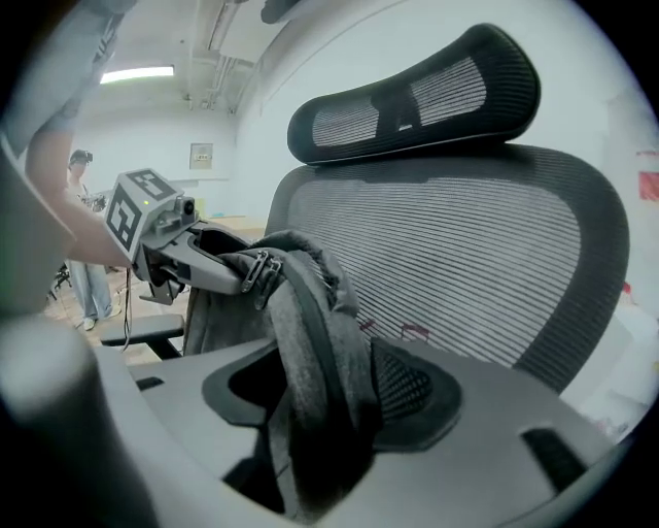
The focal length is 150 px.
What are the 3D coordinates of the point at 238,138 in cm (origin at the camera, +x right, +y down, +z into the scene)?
(-166.6, -228.2, 217.0)

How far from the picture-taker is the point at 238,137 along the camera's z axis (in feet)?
7.09

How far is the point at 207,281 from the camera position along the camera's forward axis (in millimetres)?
113

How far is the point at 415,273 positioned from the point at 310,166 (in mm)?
285

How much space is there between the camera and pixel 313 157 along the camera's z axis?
0.27 metres

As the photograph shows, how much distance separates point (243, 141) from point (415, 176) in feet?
9.61

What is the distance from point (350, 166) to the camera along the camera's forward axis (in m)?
0.24

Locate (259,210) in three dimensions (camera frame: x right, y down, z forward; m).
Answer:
(-0.743, -0.562, 1.548)

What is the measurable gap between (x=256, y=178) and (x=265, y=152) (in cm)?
32.4

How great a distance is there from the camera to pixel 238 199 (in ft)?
7.23

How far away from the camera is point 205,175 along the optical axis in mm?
2397

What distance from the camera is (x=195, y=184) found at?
7.642ft

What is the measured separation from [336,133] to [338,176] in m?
0.08

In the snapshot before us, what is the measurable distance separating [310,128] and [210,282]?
328mm

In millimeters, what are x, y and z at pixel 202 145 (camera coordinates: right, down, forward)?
(-2492, -2304, 2116)

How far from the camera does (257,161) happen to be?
1505 millimetres

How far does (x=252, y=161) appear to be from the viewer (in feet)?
5.37

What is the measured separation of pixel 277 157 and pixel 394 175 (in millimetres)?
1389
